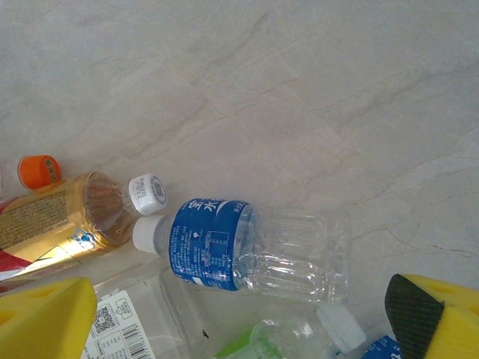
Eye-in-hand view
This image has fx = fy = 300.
Prompt: If the box drawn around the green-labelled bottle at (299,336) is expanded until it covers the amber bottle at (67,217) too, which vertical edge of the box stays where it was, the right or left one?
Response: right

Prompt: If the orange cap at (39,170) and the green-labelled bottle at (299,336) traded places in a tray, with the orange cap at (39,170) moving to where the green-labelled bottle at (299,336) is, which way in the image would the orange cap at (39,170) move, left or right?
Response: right

Prompt: Cutting away the image from the top down, is the orange cap at (39,170) gone before the green-labelled bottle at (299,336)?
Response: yes

